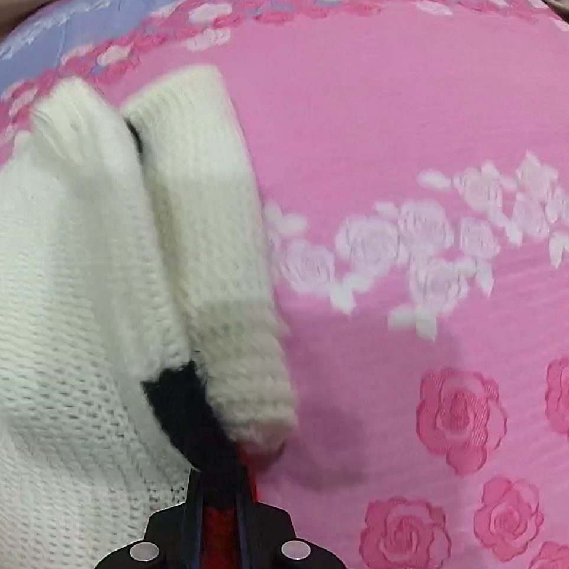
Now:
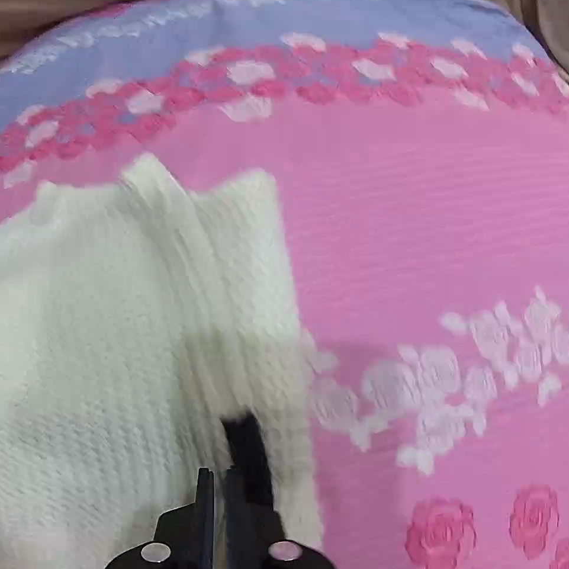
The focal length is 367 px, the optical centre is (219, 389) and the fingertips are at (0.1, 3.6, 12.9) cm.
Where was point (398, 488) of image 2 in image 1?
[395, 355]
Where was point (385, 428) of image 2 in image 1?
[370, 286]
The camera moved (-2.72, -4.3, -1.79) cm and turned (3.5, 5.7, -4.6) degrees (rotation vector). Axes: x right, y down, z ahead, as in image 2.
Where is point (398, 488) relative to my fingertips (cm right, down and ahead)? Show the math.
Same point in image 1: (395, 355)
Lens distortion: too large to triangulate
Depth ≈ 14.2 cm
Right of the camera ≈ 7.8 cm
Down from the camera ≈ 4.3 cm
Offset = (right, down, depth) − fingertips = (7.8, 4.3, 14.2) − (0.1, 3.6, 12.9) = (7.7, 0.7, 1.3) cm
Between the fingers? no
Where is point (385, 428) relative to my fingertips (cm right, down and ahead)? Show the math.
Same point in image 1: (370, 286)
Lens distortion: too large to triangulate
Depth ≈ 14.8 cm
Right of the camera ≈ 7.2 cm
Down from the camera ≈ 1.7 cm
Offset = (right, down, depth) − fingertips = (7.2, 1.7, 14.8) − (0.1, 3.6, 12.9) = (7.1, -1.9, 1.9) cm
Between the fingers? no
